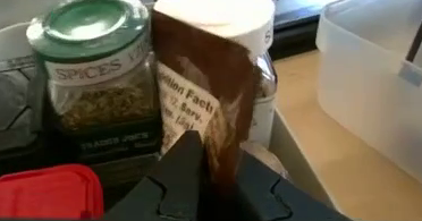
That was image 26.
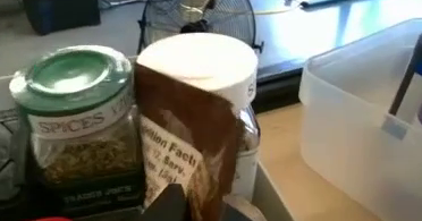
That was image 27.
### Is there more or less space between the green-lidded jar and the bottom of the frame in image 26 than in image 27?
more

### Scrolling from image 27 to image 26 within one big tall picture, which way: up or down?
down

